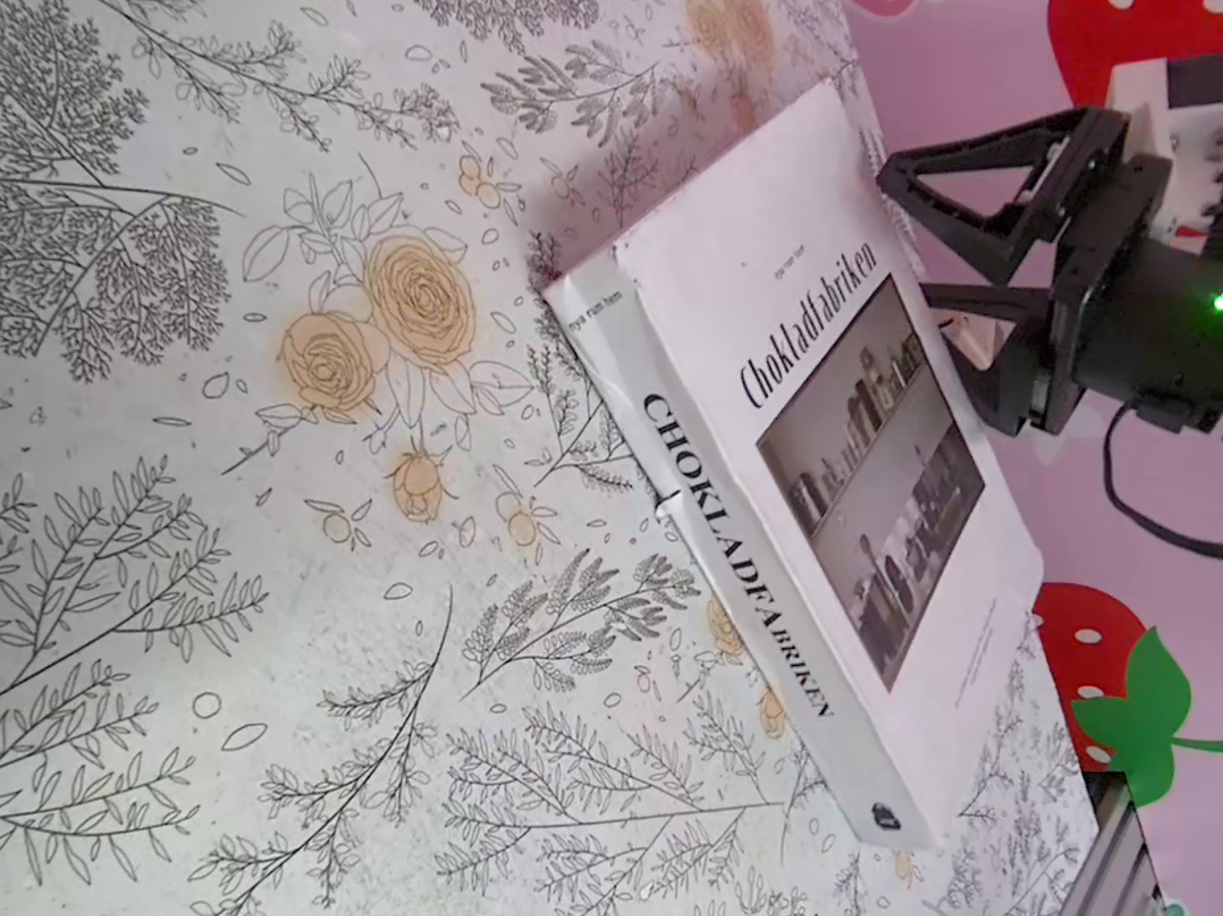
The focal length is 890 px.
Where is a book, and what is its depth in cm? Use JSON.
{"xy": [745, 321], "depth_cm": 32.0}
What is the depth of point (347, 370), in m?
0.248
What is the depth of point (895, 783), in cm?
35.0
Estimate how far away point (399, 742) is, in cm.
23.9
